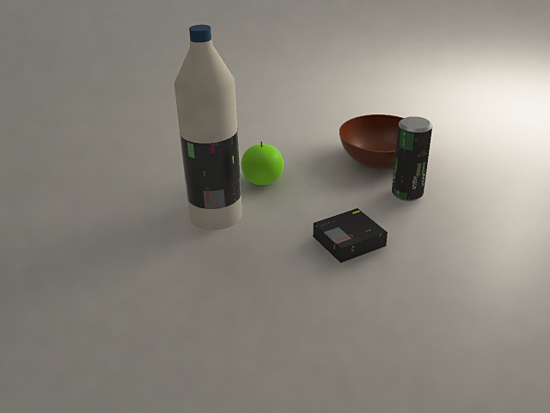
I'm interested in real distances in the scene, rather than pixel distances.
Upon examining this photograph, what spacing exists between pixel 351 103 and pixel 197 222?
56.0 cm

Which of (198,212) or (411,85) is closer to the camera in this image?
(198,212)

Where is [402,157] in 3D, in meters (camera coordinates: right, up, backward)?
(0.206, 0.080, -0.995)

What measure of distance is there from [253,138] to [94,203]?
361 millimetres

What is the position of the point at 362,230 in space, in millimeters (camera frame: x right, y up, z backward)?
(131, -35, -920)

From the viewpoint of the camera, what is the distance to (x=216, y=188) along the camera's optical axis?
3.060 ft

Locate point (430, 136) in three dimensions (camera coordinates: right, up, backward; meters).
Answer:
(0.246, 0.111, -0.978)

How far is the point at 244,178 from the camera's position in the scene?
3.638 ft

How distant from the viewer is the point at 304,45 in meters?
1.72

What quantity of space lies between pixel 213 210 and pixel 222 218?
2.1 cm

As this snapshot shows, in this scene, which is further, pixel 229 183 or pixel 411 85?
pixel 411 85

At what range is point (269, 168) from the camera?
3.433 feet

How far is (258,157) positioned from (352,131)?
0.23m

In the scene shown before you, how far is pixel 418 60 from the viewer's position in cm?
159.7

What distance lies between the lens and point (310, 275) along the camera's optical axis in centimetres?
87.5

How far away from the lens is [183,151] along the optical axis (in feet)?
3.03

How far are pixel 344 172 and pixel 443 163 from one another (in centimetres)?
18.7

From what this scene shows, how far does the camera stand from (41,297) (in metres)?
0.84

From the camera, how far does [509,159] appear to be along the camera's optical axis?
3.767 ft

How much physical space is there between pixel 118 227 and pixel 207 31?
0.35m
